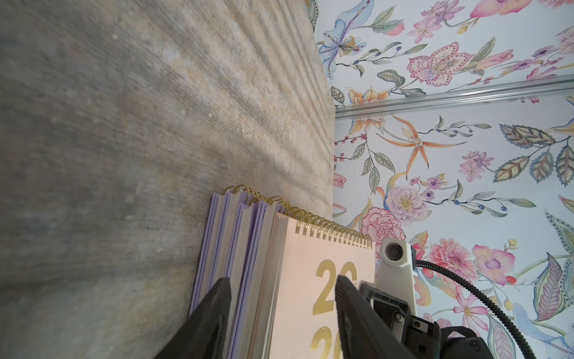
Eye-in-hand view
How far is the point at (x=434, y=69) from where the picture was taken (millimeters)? Roughly 580 mm.
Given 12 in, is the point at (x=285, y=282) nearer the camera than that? Yep.
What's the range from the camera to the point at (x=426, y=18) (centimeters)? Roughly 44.5 cm.
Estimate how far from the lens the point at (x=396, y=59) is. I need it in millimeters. I'd say 557 mm.
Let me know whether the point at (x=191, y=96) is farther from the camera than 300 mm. Nope.
